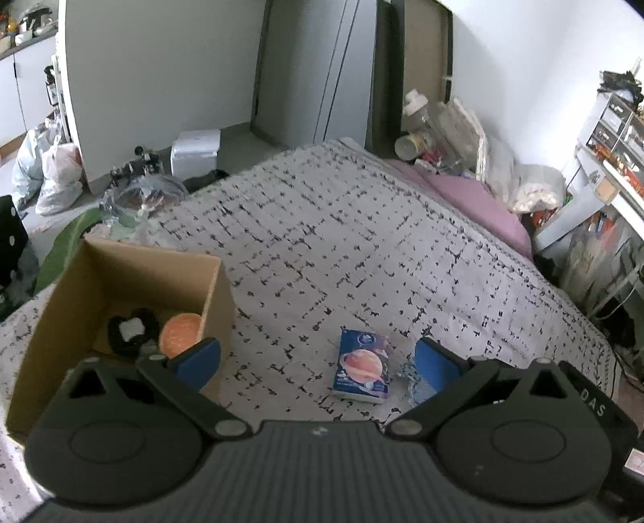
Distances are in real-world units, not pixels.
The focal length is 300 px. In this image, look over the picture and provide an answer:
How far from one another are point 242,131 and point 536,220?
1423mm

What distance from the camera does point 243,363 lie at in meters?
0.275

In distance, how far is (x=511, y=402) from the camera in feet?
0.199

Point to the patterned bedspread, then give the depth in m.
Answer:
(342, 241), 0.398 m

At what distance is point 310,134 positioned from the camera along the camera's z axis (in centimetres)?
126.8

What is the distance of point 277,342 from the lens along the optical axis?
298 mm

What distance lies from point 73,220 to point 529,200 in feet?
4.890

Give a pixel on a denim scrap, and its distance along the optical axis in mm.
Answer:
(407, 376), 281 mm

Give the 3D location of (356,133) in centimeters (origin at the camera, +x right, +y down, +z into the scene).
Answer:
(15.2, -54.6, 111.6)

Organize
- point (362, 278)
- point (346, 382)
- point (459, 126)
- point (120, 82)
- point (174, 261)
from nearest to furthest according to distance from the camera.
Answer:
point (174, 261) → point (346, 382) → point (362, 278) → point (459, 126) → point (120, 82)

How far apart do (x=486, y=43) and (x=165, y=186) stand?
3.857 ft

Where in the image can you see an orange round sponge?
(181, 332)

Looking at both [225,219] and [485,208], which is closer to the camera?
[225,219]

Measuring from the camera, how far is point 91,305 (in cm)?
24.0

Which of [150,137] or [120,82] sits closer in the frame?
[120,82]

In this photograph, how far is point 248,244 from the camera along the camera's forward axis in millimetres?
372

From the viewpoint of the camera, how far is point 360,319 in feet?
1.080

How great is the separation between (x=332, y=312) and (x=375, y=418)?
0.126 metres

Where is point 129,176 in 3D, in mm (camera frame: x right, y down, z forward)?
(-732, -361, 955)

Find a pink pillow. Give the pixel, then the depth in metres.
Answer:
(479, 204), 0.529 metres

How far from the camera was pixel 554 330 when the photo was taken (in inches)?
13.74

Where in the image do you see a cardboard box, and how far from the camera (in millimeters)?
(120, 305), 276 millimeters
